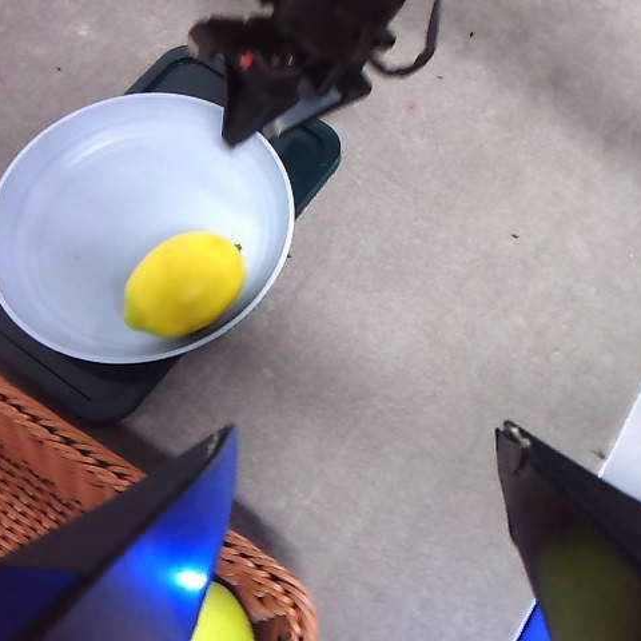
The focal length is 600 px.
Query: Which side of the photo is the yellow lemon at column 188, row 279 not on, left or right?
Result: right
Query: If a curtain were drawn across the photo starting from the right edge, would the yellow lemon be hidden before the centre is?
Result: no
